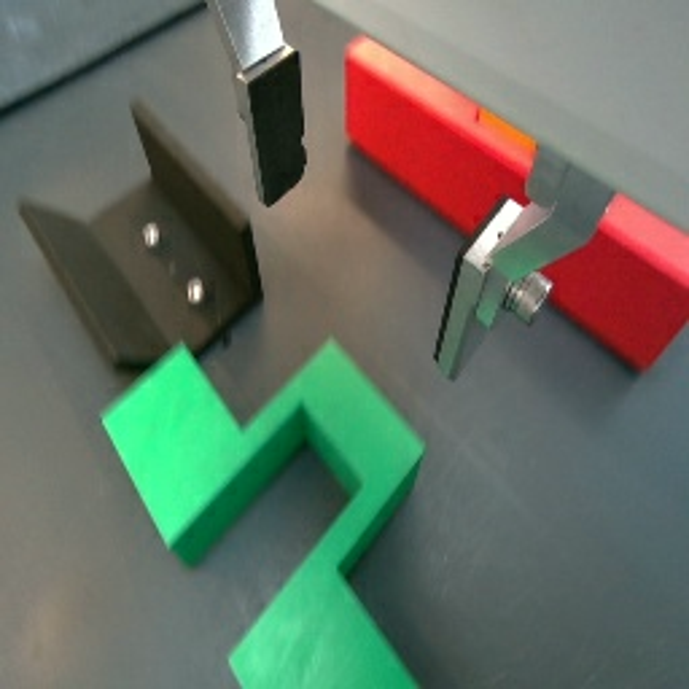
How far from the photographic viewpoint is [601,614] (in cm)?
18.1

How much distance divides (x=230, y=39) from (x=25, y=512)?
19.3 cm

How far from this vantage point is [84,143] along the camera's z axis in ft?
1.080

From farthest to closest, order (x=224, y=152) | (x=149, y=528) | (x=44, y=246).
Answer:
(x=224, y=152)
(x=44, y=246)
(x=149, y=528)

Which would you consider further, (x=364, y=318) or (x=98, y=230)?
(x=98, y=230)

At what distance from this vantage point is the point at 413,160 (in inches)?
11.08

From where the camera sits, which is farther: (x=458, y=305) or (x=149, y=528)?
(x=149, y=528)

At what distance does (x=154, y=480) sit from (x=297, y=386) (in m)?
0.069

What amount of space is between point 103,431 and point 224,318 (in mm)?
78

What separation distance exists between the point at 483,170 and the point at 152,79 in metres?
0.294

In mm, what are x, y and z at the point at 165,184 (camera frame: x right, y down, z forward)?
(-115, -80, 280)

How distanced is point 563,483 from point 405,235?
14.6 cm

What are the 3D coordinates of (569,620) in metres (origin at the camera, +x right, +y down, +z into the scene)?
(0.101, 0.090, 0.180)

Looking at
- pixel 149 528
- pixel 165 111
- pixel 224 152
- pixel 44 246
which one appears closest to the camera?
pixel 149 528

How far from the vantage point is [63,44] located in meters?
0.358

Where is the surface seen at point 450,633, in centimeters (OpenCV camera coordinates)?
(4.9, 9.3, 17.9)

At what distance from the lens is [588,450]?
0.701 feet

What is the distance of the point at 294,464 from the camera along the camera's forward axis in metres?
0.213

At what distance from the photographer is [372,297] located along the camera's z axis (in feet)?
0.849

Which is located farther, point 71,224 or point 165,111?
point 165,111

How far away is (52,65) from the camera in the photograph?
0.355 m

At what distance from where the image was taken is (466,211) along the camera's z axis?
26.8cm

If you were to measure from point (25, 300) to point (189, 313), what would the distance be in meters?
0.111
